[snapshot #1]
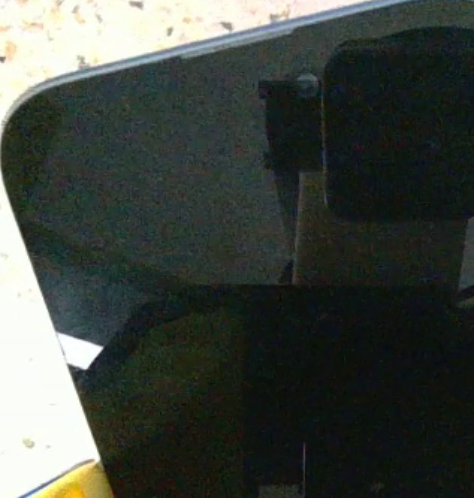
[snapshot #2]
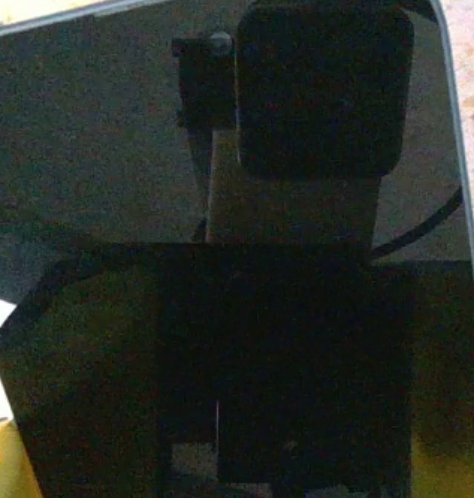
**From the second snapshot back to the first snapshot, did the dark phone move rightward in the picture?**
yes

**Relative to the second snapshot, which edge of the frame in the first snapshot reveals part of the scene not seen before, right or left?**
left

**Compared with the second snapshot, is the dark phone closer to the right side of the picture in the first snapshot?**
yes

